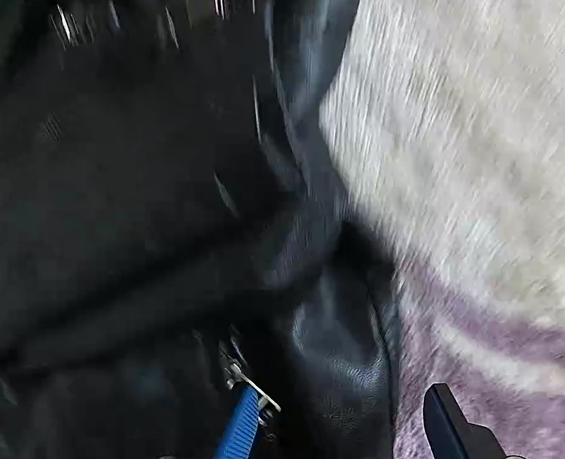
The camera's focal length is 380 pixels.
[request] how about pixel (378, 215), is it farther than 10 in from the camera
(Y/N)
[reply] N
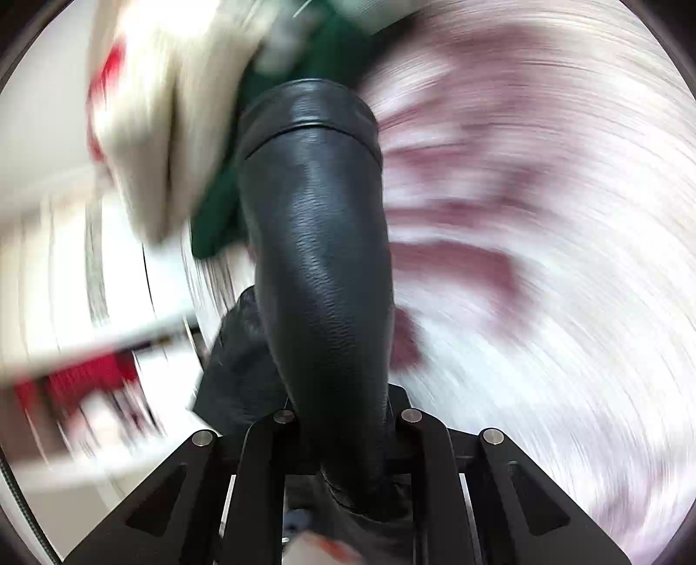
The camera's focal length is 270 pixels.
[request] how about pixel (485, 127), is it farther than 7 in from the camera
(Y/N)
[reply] N
